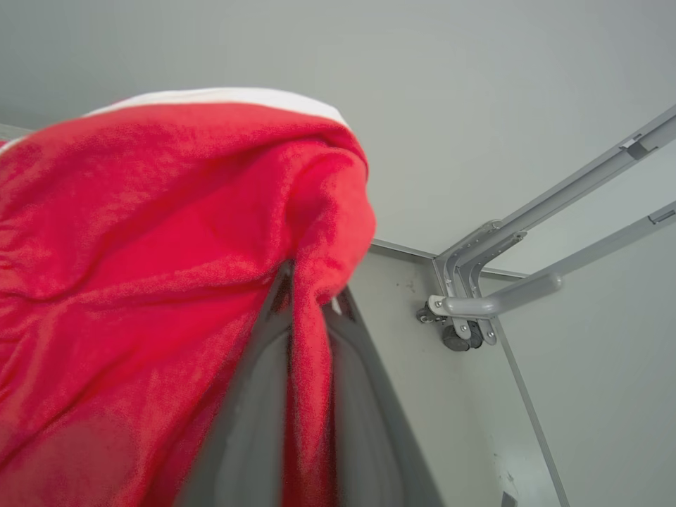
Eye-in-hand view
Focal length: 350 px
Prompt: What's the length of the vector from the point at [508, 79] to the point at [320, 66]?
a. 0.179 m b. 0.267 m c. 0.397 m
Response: b. 0.267 m

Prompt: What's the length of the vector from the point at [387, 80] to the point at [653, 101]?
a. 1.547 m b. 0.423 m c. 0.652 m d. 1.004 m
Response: b. 0.423 m

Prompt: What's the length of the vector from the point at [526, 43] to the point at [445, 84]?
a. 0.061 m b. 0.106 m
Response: b. 0.106 m

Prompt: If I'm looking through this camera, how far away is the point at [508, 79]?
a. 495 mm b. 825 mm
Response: a. 495 mm

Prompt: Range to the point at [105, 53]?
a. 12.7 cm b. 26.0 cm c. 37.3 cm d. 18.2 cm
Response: c. 37.3 cm

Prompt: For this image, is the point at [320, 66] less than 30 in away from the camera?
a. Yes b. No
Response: a. Yes

